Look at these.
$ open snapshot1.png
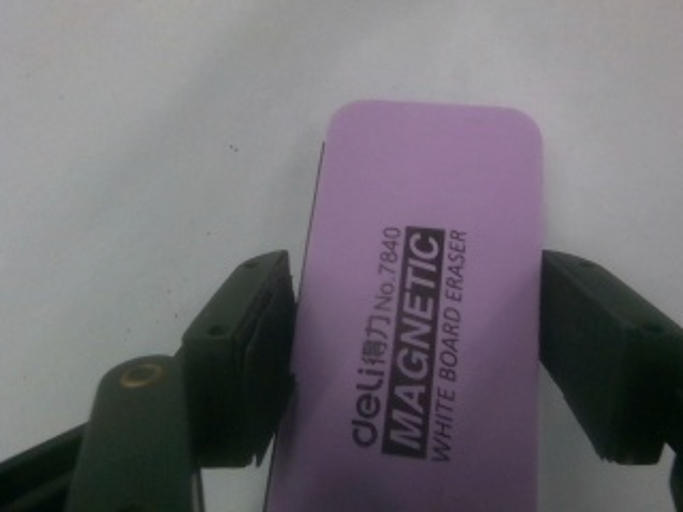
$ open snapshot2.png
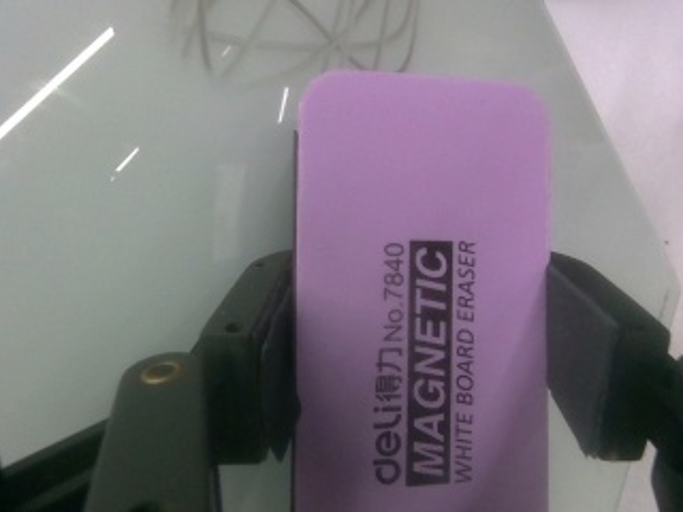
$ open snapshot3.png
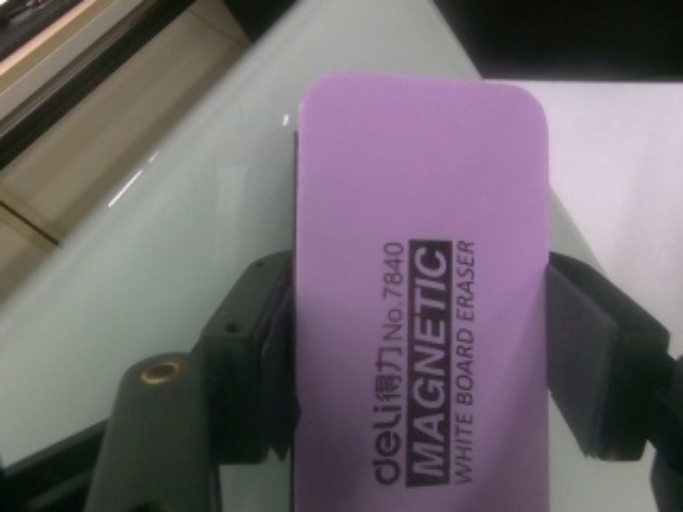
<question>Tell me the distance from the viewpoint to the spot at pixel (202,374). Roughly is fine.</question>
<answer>About 7 cm</answer>
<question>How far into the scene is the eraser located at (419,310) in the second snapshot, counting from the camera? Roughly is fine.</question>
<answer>About 8 cm</answer>
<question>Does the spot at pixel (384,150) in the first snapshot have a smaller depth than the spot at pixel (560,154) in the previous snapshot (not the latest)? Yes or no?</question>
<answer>Yes</answer>
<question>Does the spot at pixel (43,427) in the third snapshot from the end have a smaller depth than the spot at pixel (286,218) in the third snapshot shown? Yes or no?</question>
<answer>No</answer>
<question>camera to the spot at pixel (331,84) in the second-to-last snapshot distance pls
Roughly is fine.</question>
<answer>About 8 cm</answer>
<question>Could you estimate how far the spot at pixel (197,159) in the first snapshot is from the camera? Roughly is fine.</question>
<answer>About 14 cm</answer>
